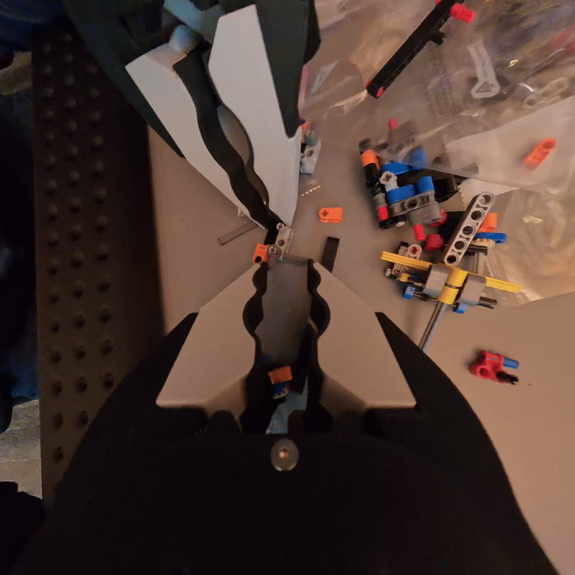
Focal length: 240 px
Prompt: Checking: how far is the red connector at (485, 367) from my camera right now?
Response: approx. 13.1 cm

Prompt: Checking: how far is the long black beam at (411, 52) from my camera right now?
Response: approx. 14.3 cm

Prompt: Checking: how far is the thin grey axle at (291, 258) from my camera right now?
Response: approx. 16.2 cm

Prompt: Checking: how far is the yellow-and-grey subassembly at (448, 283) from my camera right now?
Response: approx. 11.9 cm

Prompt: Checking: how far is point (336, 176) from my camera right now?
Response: approx. 16.8 cm

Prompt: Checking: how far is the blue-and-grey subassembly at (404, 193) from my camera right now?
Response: approx. 13.9 cm

